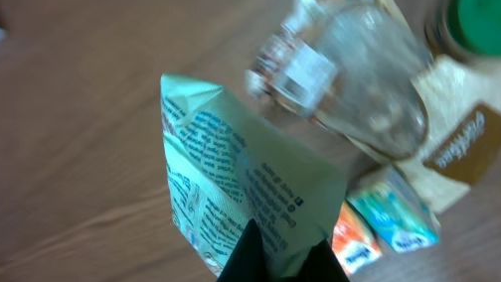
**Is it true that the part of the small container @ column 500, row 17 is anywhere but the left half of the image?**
Yes.

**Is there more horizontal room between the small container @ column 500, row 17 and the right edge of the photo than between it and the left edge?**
No.

